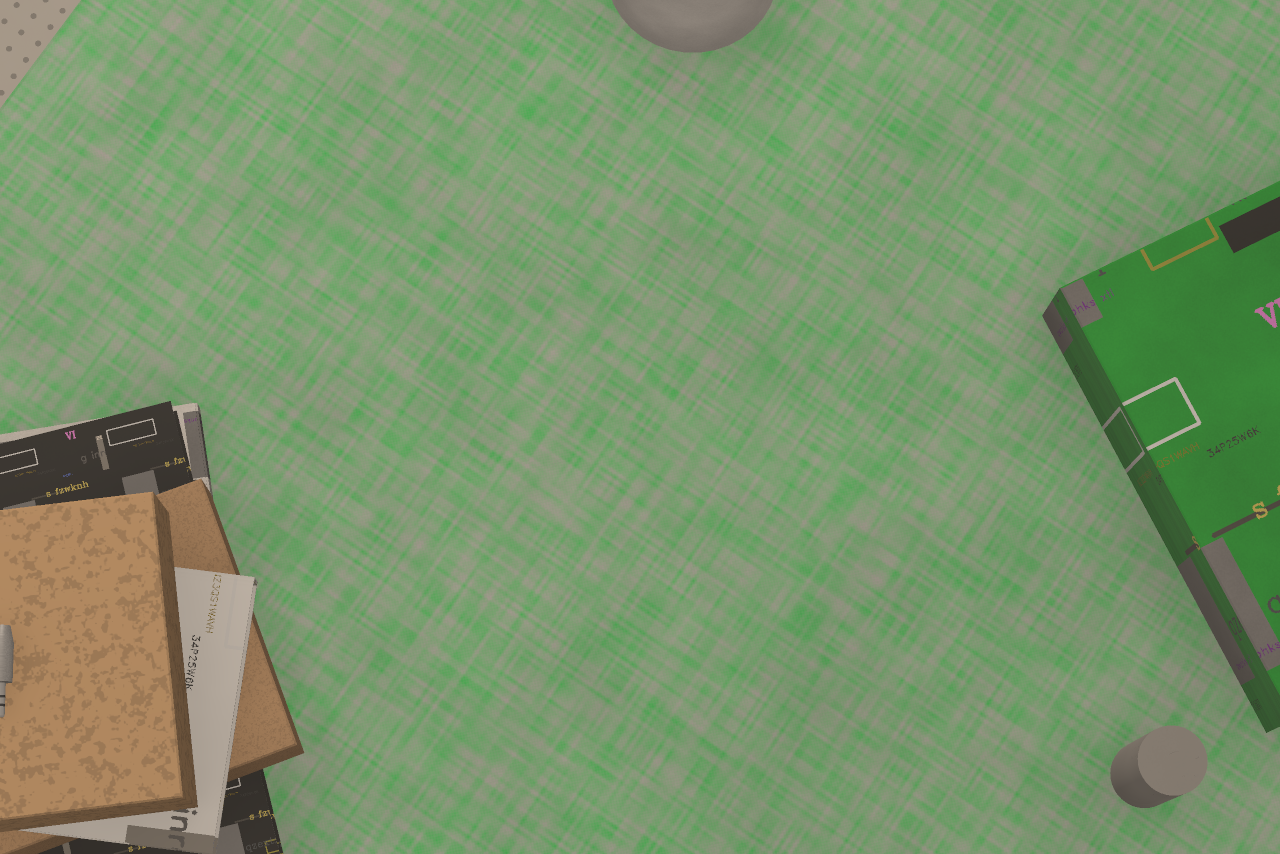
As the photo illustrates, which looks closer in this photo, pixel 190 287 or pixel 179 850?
pixel 179 850

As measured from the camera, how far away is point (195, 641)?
1271 mm

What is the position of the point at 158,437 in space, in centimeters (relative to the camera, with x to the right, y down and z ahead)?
(-21.3, 0.5, 134.0)

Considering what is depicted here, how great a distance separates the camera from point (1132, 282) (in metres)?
1.342

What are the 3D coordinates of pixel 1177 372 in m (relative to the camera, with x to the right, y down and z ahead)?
(0.237, -0.024, 1.335)

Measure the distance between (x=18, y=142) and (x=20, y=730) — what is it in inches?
12.53

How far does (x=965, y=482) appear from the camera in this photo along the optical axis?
1.377 meters

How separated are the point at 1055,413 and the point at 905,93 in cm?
16.6

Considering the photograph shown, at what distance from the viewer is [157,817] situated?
1256mm

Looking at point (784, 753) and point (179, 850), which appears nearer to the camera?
point (179, 850)

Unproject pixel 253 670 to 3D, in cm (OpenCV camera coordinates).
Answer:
(-16.4, 10.3, 128.2)

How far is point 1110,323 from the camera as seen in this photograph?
1.338 meters

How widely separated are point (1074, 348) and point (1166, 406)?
56mm

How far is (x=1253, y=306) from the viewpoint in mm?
1341

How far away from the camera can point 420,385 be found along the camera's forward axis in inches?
54.36

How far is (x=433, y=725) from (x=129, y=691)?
0.178 metres

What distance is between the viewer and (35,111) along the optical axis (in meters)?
1.403

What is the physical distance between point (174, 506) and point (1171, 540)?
0.442 m

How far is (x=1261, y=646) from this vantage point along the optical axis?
51.60 inches

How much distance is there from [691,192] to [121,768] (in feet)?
1.273
